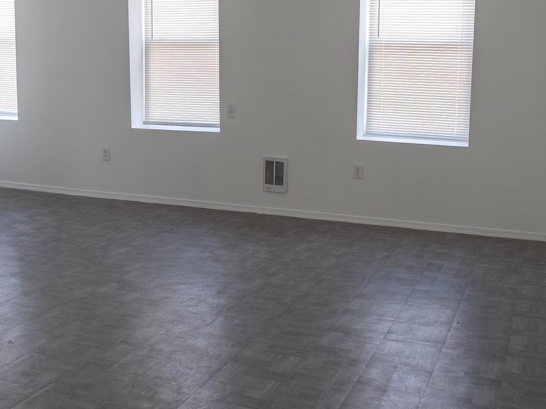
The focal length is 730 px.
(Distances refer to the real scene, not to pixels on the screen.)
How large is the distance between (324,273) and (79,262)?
159cm

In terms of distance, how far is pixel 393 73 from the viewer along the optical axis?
5.65 metres

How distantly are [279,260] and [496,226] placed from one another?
178cm

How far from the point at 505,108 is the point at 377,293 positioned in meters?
1.98

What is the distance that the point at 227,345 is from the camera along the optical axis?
3419 mm

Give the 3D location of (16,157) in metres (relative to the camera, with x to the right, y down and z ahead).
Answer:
(-2.43, -0.46, 7.03)

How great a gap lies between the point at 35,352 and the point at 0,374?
23 centimetres

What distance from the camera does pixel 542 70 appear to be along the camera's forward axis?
5.15 meters

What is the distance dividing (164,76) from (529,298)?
12.3 ft

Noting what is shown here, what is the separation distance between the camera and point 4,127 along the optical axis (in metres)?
7.00

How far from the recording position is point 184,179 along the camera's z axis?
6449mm

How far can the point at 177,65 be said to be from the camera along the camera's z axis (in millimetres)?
6382

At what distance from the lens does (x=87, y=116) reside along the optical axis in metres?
6.67

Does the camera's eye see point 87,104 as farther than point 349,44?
Yes

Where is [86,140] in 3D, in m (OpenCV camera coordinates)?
(-1.70, -0.59, 6.73)

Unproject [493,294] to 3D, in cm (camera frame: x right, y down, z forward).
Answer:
(127, 52, 420)

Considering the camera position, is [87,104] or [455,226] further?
[87,104]

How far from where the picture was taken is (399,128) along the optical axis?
5726 millimetres

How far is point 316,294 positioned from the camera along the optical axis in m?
4.18

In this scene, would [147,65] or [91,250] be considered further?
[147,65]

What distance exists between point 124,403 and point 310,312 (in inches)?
50.8
